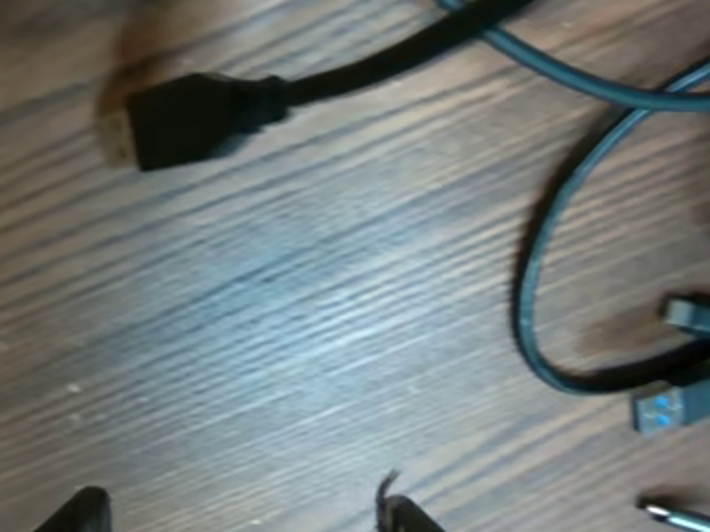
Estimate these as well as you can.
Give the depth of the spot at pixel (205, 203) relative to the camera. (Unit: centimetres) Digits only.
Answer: 15.1
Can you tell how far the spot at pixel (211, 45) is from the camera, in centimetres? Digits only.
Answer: 13.5
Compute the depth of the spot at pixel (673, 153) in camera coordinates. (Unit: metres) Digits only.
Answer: 0.182
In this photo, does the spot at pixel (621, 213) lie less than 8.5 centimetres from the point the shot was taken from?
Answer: No.
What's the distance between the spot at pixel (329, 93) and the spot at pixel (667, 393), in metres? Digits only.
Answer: 0.152
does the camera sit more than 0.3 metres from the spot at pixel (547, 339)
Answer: No.
